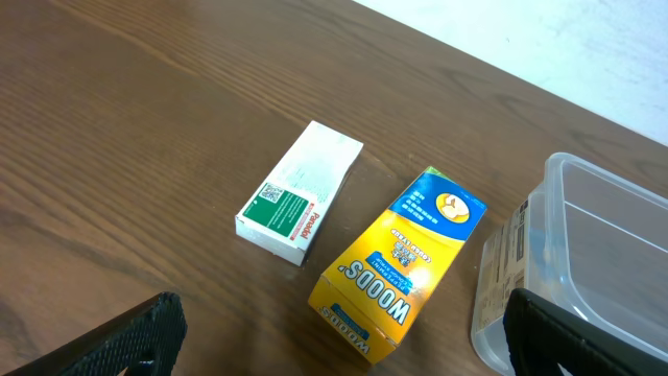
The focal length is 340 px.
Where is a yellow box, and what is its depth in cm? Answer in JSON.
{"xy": [377, 285], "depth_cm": 19.8}
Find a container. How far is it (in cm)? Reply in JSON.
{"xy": [578, 247], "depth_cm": 23.9}
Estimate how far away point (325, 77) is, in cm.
39.4
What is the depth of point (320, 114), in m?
0.350
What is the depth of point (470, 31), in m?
0.521
